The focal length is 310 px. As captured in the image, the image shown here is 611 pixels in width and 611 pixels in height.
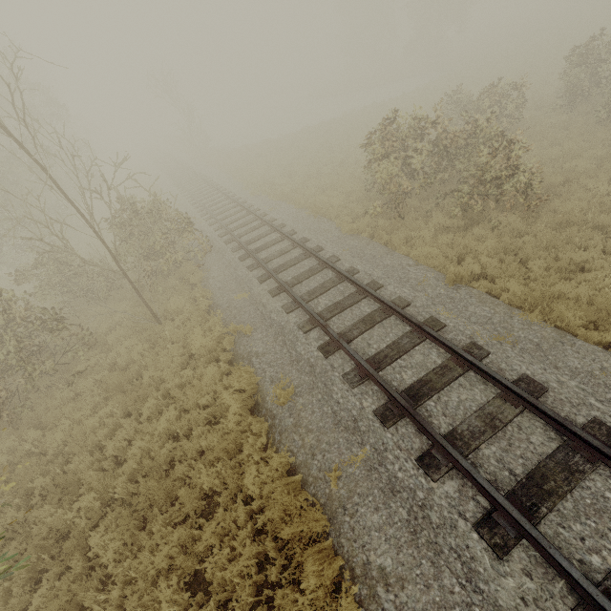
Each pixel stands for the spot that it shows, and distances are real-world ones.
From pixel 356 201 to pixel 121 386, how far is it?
11489mm

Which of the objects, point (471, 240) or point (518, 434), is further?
point (471, 240)

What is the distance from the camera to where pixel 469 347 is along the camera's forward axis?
19.6 feet

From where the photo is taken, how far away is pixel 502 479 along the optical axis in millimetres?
4312

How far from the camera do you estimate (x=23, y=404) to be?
891 cm

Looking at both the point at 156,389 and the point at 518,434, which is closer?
the point at 518,434

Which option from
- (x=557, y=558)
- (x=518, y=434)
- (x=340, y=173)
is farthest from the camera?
(x=340, y=173)

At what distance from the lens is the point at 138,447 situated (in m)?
7.09

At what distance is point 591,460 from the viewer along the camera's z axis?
414 cm

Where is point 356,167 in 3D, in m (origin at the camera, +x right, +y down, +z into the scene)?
(2.88, -7.78, 17.22)

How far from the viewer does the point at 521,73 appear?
21.6 metres

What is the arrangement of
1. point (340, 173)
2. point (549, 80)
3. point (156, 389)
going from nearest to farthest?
point (156, 389) → point (340, 173) → point (549, 80)

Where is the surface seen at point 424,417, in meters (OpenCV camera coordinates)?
(2.05, 1.93, 5.27)

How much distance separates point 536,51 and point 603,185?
2666 centimetres

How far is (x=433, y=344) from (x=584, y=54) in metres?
16.6

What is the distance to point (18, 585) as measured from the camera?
216 inches

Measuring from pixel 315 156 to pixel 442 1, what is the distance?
31.4 meters

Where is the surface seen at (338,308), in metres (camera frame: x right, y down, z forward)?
(0.85, 0.09, 7.93)

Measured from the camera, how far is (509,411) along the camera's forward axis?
4906 mm

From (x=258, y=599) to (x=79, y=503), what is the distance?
3998 millimetres

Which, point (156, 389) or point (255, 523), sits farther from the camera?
point (156, 389)

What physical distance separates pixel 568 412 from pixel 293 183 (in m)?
16.2

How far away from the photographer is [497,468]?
4.43 m
